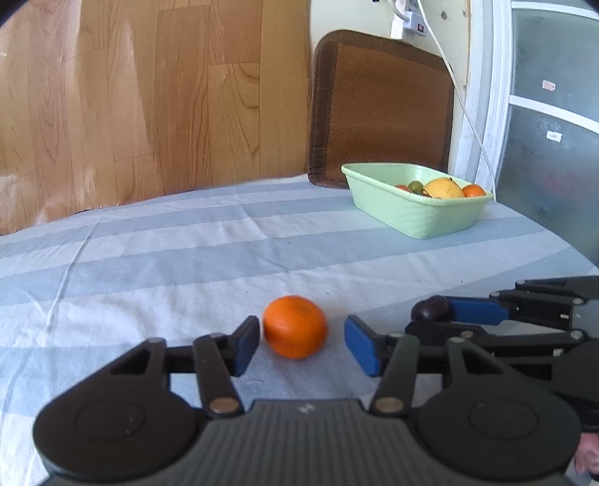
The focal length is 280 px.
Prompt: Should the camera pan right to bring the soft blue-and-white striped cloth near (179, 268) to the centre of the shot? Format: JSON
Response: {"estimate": "no"}

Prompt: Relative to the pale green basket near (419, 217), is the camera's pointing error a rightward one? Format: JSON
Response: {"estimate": "no"}

